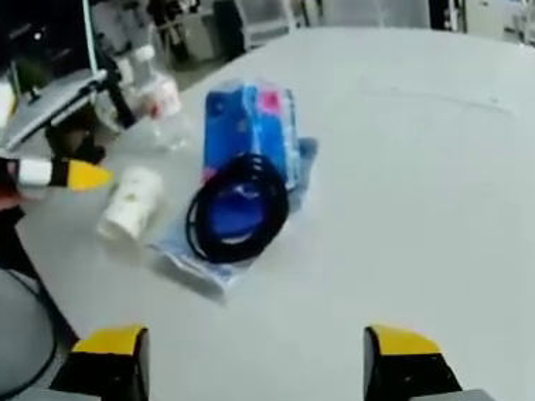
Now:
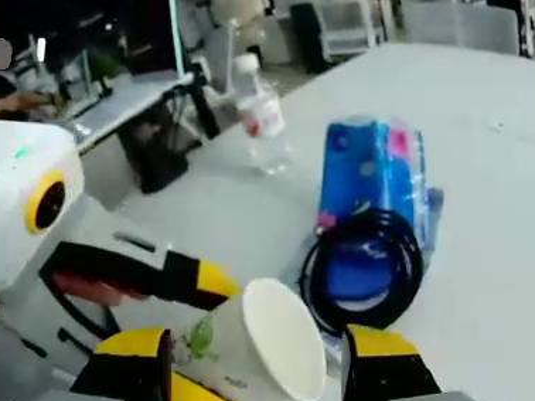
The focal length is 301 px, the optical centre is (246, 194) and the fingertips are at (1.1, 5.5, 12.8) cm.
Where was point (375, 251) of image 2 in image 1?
[249, 192]
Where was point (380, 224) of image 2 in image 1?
[253, 169]
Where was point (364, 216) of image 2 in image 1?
[237, 163]
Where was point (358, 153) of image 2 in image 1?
[233, 114]
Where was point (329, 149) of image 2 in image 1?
[208, 115]
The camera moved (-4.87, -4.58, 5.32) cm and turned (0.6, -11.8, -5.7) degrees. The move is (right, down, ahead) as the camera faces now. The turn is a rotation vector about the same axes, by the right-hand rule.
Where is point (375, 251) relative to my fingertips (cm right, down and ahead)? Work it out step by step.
In image 1: (249, 192)
Lens distortion: too large to triangulate
Depth ~ 24.4 cm
Right of the camera ~ 11.3 cm
Down from the camera ~ 5.0 cm
From the fingertips = (right, down, depth) - fingertips = (11.3, 5.0, 24.4) - (1.1, 5.5, 12.8) = (10.2, -0.5, 11.6) cm
Between the fingers? no
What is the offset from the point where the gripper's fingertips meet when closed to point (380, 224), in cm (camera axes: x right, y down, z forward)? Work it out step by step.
In image 1: (253, 169)
Lens distortion: too large to triangulate
Depth ~ 24.7 cm
Right of the camera ~ 11.8 cm
Down from the camera ~ 2.7 cm
From the fingertips = (right, down, depth) - fingertips = (11.8, 2.7, 24.7) - (1.1, 5.5, 12.8) = (10.7, -2.8, 11.9) cm
Between the fingers? no
